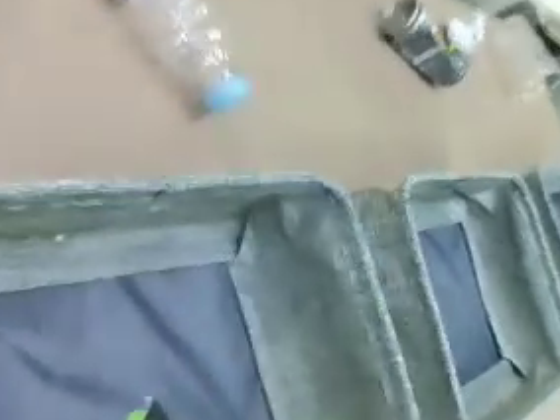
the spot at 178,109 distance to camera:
50 cm
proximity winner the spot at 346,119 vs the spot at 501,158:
the spot at 346,119
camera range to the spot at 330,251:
46 cm
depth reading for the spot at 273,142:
56 cm
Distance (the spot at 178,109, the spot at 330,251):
15 cm
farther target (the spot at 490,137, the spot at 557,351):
the spot at 490,137
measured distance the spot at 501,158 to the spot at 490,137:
3 cm
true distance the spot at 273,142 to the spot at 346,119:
11 cm
